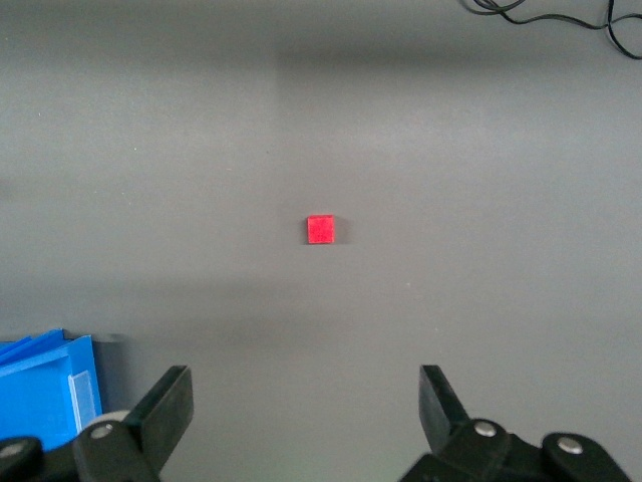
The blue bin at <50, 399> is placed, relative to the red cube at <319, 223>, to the left in this shot.
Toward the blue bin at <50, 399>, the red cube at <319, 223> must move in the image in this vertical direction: down.
